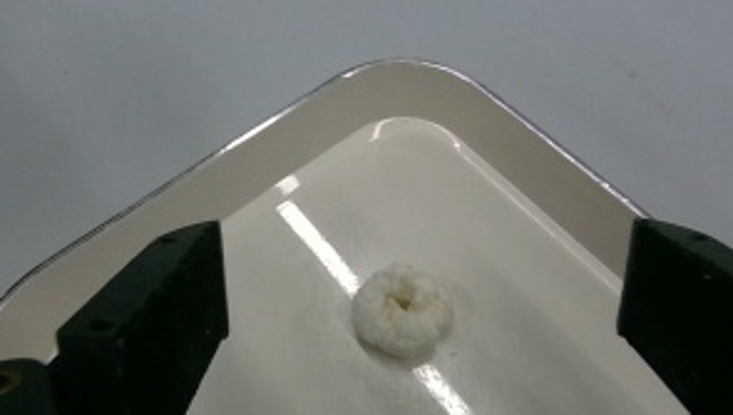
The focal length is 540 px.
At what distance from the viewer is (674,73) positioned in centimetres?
17.1

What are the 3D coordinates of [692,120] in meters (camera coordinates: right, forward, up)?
(0.098, 0.161, 0.026)

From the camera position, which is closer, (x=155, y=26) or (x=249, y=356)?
(x=249, y=356)

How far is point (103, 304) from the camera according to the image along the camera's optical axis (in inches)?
2.70

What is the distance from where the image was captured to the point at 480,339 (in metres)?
0.131

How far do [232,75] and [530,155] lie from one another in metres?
0.105

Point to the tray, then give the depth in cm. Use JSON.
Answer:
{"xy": [371, 85], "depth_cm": 16.0}

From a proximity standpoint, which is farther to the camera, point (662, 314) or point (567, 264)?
point (567, 264)

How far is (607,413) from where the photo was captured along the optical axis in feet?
0.392

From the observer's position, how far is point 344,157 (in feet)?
0.536

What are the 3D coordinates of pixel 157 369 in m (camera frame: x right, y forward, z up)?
(-0.027, 0.071, -0.021)

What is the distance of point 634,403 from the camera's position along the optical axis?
0.120 metres

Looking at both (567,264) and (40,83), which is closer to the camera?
(567,264)

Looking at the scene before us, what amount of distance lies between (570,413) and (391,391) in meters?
0.041

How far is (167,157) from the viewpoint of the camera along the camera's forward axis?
0.561 ft

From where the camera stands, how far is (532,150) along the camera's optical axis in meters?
0.142

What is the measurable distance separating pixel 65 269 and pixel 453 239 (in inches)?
3.92

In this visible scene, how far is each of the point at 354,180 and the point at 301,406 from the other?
6.5cm
